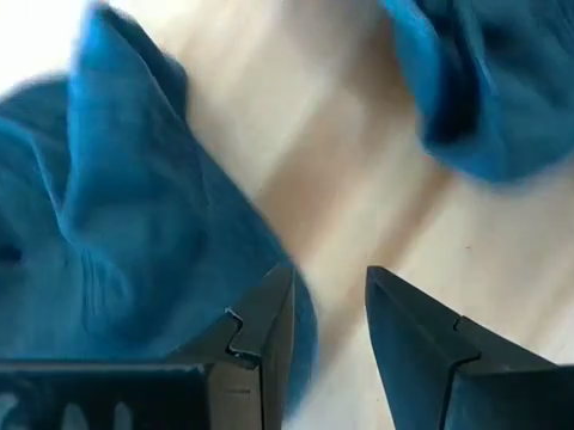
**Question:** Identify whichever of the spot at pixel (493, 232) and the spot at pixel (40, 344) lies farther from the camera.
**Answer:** the spot at pixel (493, 232)

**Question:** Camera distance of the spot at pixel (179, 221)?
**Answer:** 16.7 cm

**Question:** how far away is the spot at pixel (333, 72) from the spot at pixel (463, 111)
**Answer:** 7.1 cm

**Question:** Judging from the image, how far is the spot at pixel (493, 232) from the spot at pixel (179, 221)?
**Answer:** 17.2 cm

